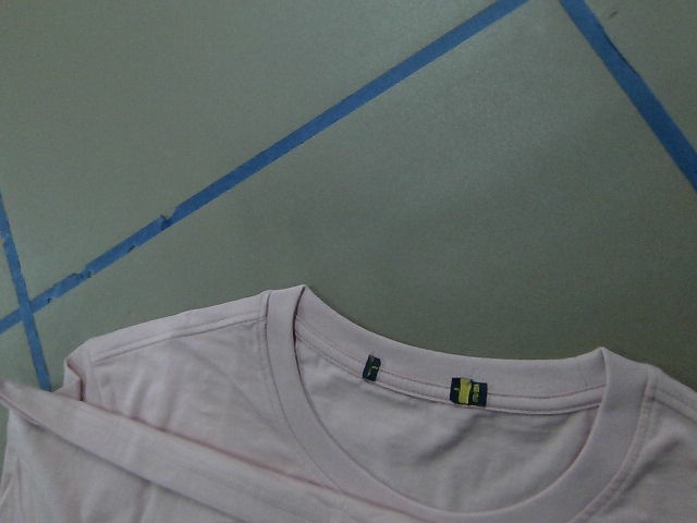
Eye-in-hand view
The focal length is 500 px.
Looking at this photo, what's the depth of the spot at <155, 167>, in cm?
33.4 centimetres
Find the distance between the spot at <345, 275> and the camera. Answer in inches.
11.0 inches
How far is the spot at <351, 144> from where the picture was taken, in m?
0.291 metres
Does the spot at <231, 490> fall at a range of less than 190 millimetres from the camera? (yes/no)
No
